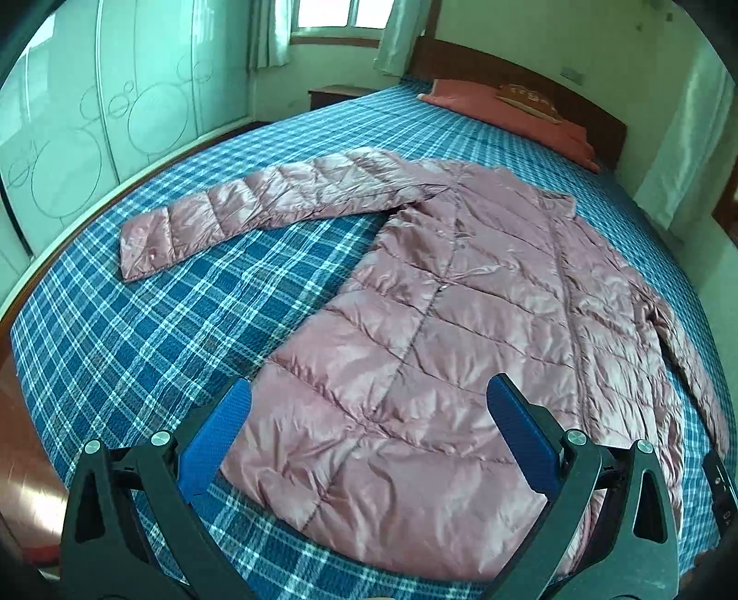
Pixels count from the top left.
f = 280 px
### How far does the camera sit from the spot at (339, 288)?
about 27.9 cm

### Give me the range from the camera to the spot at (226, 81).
about 147.9 cm

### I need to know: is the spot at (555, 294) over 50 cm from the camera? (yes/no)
no

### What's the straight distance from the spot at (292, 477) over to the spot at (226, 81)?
about 243.7 cm

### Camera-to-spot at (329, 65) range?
about 148.9 cm

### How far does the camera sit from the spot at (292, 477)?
about 14.9 cm

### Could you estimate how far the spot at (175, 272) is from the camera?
about 26.4 cm

